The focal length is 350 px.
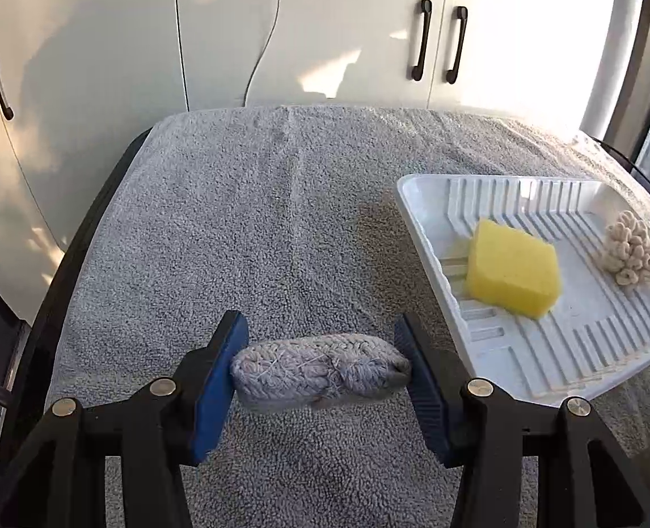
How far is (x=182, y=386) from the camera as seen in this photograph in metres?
0.075

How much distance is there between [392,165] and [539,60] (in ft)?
1.408

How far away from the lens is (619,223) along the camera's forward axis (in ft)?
0.752

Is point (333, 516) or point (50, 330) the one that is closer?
point (333, 516)

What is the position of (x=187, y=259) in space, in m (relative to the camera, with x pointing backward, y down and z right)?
(-0.229, -0.002, -0.095)

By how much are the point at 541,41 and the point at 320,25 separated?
39.0 cm

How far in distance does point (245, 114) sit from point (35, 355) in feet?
1.142

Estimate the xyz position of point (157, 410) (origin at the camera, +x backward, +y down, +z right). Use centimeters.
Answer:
(-6.5, 3.3, -3.6)

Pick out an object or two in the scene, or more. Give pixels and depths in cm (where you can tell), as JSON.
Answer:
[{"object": "grey towel", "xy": [266, 220], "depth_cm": 26.0}, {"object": "yellow sponge", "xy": [515, 269], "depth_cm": 20.0}, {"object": "white ribbed tray", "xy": [606, 357], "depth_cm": 18.0}, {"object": "grey braided rope roll", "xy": [317, 371]}]

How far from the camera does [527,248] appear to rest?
213 mm

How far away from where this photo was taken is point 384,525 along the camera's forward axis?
0.408ft

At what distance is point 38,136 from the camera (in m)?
0.430

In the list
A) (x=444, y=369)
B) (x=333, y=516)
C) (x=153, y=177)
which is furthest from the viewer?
(x=153, y=177)

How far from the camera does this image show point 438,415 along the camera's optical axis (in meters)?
0.072

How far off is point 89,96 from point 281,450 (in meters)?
0.552

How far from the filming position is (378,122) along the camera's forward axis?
0.391 meters

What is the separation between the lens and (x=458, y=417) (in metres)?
0.069
